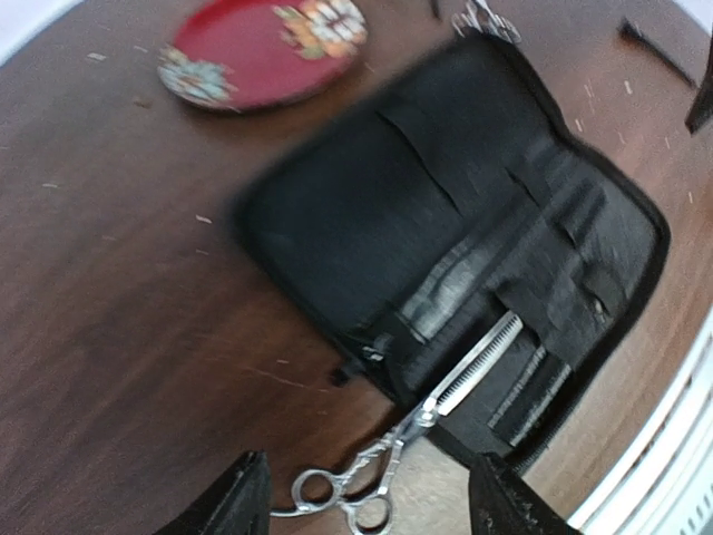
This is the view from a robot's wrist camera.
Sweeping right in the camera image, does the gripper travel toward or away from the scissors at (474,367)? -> toward
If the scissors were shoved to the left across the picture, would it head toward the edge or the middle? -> the middle
